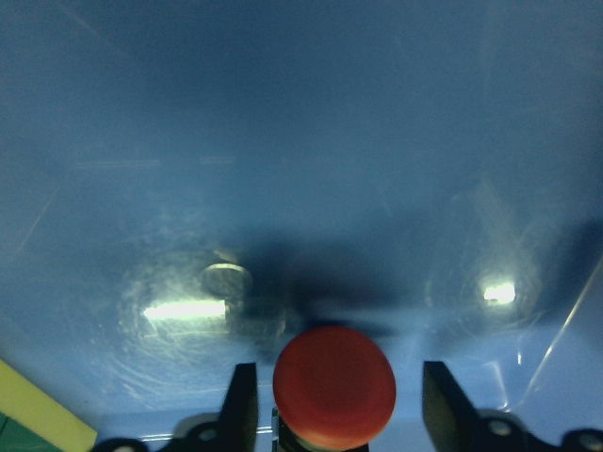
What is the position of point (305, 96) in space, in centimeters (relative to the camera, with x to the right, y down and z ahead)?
(0.0, -2.7, 9.2)

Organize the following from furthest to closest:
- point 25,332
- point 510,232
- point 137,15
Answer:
point 25,332 → point 510,232 → point 137,15

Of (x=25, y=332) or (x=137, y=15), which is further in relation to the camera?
(x=25, y=332)

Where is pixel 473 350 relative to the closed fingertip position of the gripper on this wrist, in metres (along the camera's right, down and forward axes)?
(0.052, -0.011, 0.005)

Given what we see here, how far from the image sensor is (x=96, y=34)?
8.2 cm

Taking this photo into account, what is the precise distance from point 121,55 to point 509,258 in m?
0.115

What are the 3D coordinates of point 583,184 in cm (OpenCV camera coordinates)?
(7.1, -1.1, 11.1)

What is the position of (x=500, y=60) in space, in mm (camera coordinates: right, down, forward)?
(39, -33, 88)

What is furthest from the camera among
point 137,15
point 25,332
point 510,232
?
point 25,332

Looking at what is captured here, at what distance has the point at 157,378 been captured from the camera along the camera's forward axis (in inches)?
6.78

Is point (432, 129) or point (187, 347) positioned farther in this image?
point (187, 347)

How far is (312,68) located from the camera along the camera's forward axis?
3.46 inches

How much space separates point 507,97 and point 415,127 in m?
0.020

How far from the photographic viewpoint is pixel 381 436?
207 millimetres

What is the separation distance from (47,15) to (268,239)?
7.0 cm

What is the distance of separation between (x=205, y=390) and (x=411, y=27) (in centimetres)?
15.7

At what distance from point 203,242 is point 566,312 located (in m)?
0.124

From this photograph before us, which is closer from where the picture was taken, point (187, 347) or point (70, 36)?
point (70, 36)

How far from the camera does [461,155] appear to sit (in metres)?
0.104

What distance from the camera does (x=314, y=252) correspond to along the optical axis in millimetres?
125

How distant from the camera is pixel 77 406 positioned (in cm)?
18.7

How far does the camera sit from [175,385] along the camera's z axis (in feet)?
0.581

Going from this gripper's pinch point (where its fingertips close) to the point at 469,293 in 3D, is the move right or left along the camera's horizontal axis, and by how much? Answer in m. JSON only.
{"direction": "right", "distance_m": 0.041}

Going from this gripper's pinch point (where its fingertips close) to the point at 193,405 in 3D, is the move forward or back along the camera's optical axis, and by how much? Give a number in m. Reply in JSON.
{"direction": "forward", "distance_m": 0.029}

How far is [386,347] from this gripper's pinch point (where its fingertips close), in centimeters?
2.2

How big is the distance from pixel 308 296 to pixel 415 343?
50 millimetres

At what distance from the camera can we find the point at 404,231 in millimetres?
120
